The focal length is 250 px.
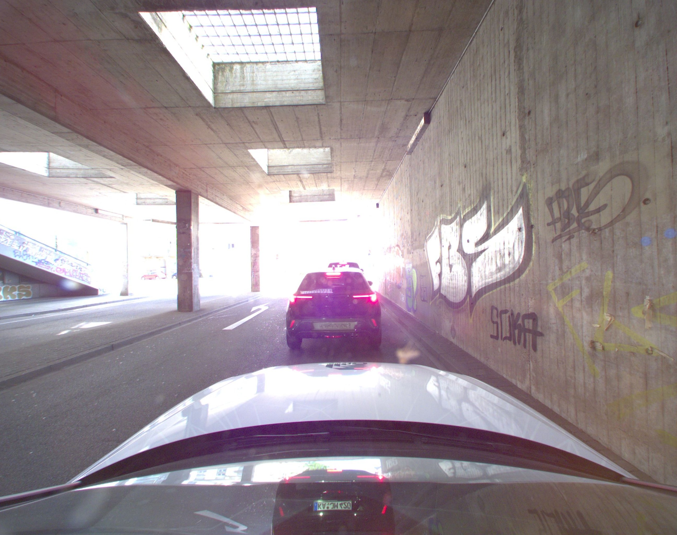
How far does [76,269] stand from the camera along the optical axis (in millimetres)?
14292

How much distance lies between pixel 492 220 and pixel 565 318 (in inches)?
60.5

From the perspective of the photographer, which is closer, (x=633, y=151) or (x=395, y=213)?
(x=633, y=151)

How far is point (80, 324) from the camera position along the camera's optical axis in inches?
287

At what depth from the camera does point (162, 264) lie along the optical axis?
161 feet

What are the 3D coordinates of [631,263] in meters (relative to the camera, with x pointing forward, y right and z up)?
(1.80, 2.05, 0.01)

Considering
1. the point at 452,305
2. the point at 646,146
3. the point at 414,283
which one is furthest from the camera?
the point at 414,283

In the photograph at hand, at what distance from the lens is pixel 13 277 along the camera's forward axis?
1295 cm

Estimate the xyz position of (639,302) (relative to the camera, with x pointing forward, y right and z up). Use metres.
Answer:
(1.75, 2.05, -0.25)

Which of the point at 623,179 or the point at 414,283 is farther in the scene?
the point at 414,283

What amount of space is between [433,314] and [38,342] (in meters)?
8.50

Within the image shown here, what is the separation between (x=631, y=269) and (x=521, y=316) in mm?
1261

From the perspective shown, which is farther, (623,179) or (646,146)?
(623,179)

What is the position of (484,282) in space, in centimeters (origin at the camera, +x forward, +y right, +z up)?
(364, 203, -23)

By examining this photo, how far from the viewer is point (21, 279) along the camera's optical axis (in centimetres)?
1331

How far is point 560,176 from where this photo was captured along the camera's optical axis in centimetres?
236

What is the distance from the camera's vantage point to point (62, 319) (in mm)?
8280

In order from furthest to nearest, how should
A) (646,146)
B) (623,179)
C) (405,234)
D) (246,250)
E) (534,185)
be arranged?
(246,250) → (405,234) → (534,185) → (623,179) → (646,146)

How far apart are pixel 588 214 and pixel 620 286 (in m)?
0.61

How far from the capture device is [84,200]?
11.9 metres

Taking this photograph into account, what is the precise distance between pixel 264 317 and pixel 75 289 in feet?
52.5

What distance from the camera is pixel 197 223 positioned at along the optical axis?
8.80 metres

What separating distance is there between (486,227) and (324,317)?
2.83 m
